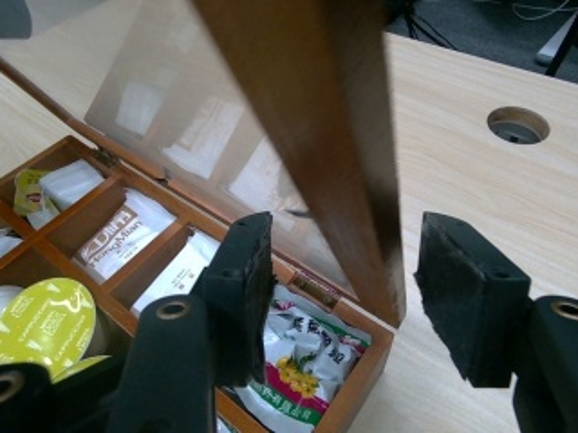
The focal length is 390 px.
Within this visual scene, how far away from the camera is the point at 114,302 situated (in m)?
0.199

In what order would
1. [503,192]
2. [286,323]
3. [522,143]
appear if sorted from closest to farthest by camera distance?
1. [286,323]
2. [503,192]
3. [522,143]

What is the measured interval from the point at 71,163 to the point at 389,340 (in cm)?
24.8

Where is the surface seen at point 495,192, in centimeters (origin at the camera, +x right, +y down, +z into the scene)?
(15.2, -1.8, 27.9)

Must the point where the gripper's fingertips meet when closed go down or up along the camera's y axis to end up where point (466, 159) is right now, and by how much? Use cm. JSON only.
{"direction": "up", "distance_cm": 5.1}

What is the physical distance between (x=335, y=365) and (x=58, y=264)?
6.13 inches

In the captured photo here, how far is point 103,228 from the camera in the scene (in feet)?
0.823

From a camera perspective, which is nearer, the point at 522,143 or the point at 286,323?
the point at 286,323

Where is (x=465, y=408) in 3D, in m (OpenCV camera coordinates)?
(0.091, 0.099, 0.197)

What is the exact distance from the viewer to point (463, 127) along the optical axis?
324 mm

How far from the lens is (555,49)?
1341mm

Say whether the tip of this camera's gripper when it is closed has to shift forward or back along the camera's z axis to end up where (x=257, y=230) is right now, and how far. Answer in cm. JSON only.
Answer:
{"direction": "back", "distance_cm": 2.0}

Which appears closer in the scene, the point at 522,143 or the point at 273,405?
the point at 273,405

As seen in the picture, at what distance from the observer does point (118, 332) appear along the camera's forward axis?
195 mm

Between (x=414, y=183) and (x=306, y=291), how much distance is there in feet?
0.486

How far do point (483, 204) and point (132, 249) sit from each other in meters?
0.235

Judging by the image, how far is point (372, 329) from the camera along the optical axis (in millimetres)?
173

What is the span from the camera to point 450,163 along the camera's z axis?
301 millimetres

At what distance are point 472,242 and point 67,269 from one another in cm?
20.6

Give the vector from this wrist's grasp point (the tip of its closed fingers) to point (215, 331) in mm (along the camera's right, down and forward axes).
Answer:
(-29, 15, -39)

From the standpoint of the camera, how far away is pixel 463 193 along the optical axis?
28.1 cm

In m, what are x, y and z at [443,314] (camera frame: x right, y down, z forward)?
(0.035, 0.022, 0.086)

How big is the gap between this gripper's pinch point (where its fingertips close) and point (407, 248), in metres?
0.160

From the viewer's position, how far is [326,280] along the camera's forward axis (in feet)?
0.611

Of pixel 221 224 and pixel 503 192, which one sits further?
pixel 503 192

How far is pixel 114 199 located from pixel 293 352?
0.155m

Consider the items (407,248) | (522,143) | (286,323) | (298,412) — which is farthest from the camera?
(522,143)
